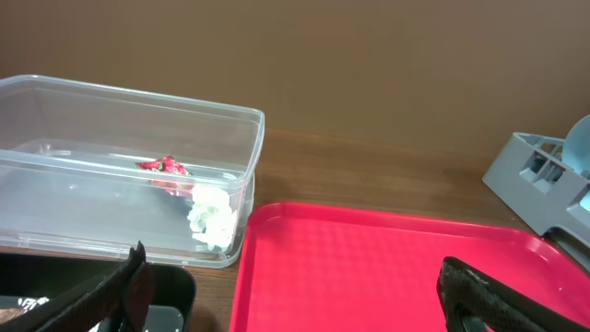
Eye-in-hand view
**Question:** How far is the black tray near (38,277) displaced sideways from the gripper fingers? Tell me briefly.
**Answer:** Estimate: 20.3cm to the left.

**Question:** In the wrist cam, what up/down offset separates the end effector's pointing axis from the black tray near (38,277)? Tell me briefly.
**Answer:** Shift 10.9cm down to line up.

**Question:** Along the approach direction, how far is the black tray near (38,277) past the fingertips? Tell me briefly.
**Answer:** Looks like 10.0cm.

